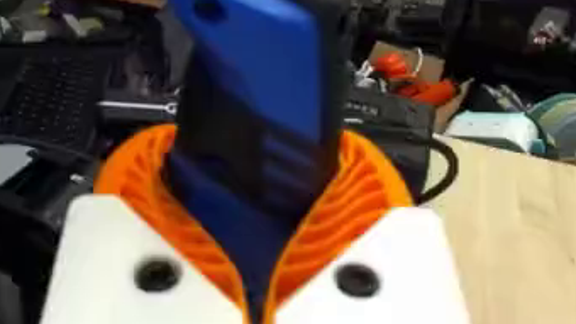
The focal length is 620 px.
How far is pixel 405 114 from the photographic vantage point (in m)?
0.825

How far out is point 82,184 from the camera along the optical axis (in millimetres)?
394

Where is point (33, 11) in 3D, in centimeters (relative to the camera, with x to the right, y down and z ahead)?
(-138.2, -81.6, 320.8)

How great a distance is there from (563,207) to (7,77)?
0.788 meters

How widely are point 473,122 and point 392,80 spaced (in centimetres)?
24.3

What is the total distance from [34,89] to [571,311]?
728mm

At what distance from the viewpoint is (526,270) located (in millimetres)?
710

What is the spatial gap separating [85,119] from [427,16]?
2570 mm

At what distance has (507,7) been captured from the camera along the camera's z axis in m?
2.690

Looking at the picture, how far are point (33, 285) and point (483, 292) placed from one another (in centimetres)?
46.1

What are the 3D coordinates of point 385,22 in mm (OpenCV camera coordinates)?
(486, -700, 3118)

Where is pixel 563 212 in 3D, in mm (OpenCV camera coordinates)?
(342, 62, 815)

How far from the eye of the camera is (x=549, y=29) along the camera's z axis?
10.100 feet

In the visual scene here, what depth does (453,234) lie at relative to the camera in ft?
2.414

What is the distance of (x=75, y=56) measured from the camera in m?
0.964

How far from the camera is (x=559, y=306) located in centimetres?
67.6

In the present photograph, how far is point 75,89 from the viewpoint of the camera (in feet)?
2.899
